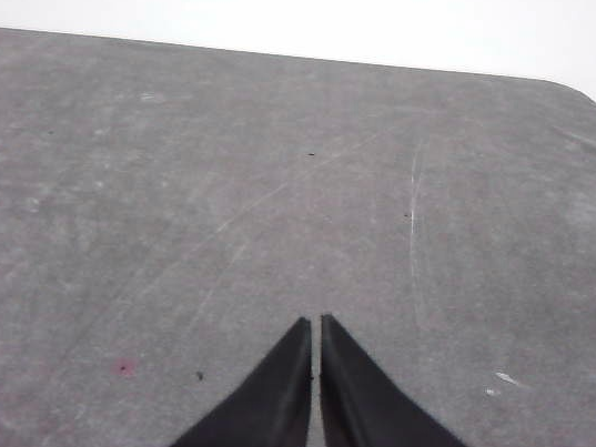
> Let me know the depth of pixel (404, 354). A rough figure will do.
27 cm
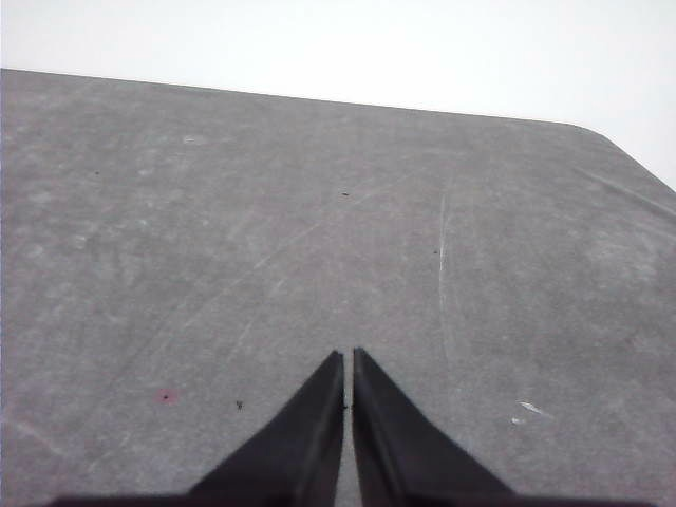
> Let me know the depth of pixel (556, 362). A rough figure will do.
29 cm
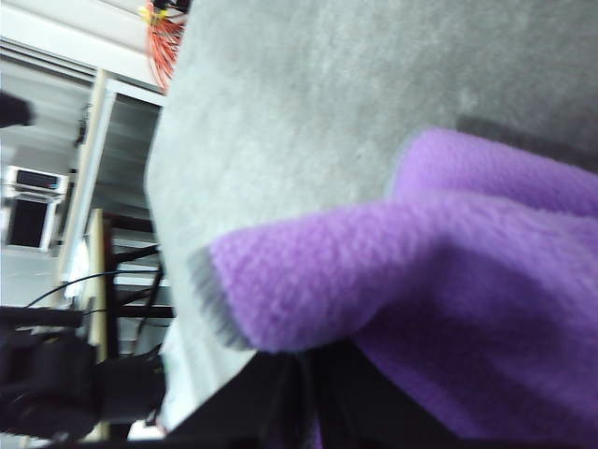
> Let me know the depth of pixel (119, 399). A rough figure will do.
41 cm
